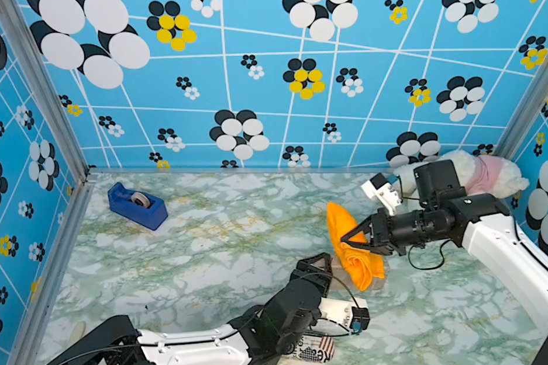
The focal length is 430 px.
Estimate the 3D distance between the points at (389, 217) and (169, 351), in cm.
43.8
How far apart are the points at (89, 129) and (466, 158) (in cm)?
99.3
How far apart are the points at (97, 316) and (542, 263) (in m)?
0.840
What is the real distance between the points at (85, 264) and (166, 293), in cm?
22.9
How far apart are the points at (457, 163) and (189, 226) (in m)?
0.700
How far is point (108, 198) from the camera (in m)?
1.103
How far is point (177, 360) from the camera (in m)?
0.504
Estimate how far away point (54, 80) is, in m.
1.039
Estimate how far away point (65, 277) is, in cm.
101.7
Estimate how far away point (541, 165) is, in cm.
106.3
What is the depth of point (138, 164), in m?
1.244
